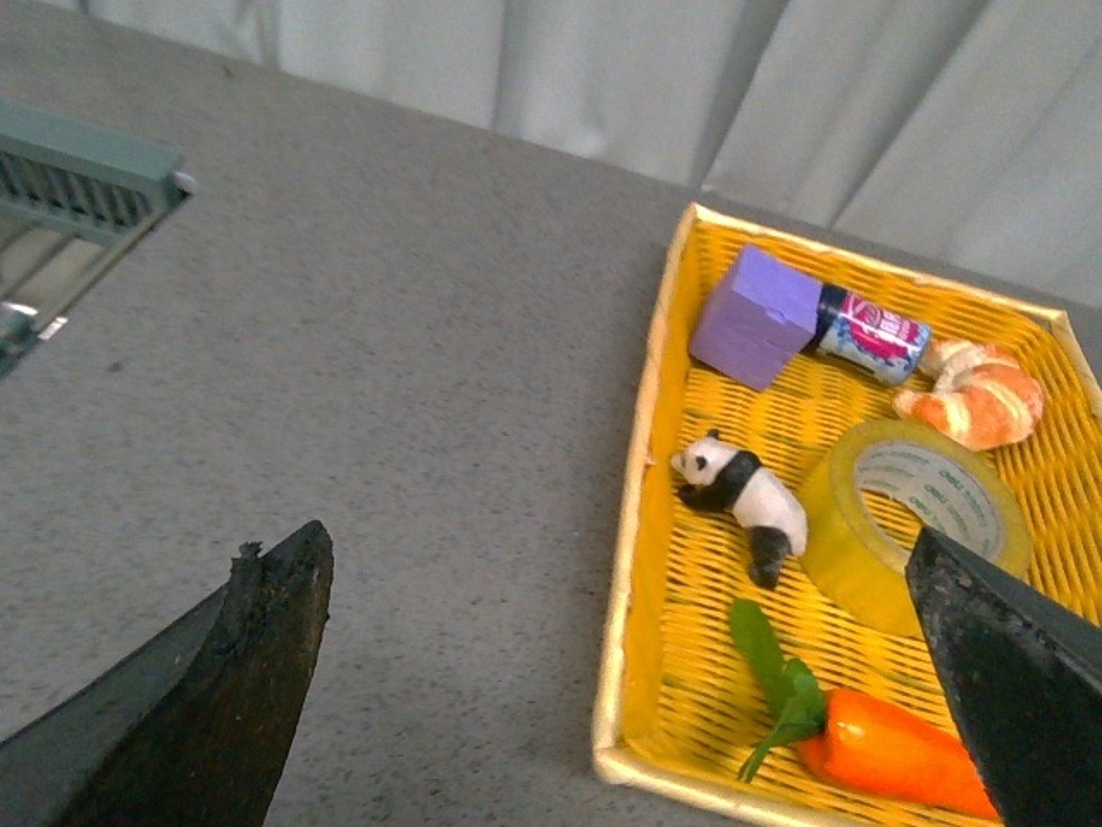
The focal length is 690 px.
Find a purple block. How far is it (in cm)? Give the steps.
Location: (755, 323)
Edges: (730, 375), (788, 265)
Span in the image = √((788 − 730)² + (375 − 265)²) = 124 px
Actual span ≈ 8.0 cm
Distance from the camera = focal length × actual span ÷ span in the image = 690 × 8.0 ÷ 124 = 44.5 cm
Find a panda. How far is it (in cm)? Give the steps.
Location: (729, 481)
Edges: (691, 444), (787, 555)
Span in the image = √((787 − 691)² + (555 − 444)²) = 147 px
Actual span ≈ 7.6 cm
Distance from the camera = focal length × actual span ÷ span in the image = 690 × 7.6 ÷ 147 = 35.7 cm
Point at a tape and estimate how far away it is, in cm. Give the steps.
Location: (901, 460)
Edges: (808, 576), (992, 472)
Span in the image = √((992 − 808)² + (576 − 472)²) = 211 px
Actual span ≈ 12.2 cm
Distance from the camera = focal length × actual span ÷ span in the image = 690 × 12.2 ÷ 211 = 39.9 cm
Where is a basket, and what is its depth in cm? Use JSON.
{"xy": [679, 715], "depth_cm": 31.6}
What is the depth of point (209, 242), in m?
0.477
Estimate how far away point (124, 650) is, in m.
0.300
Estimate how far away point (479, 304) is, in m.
0.483
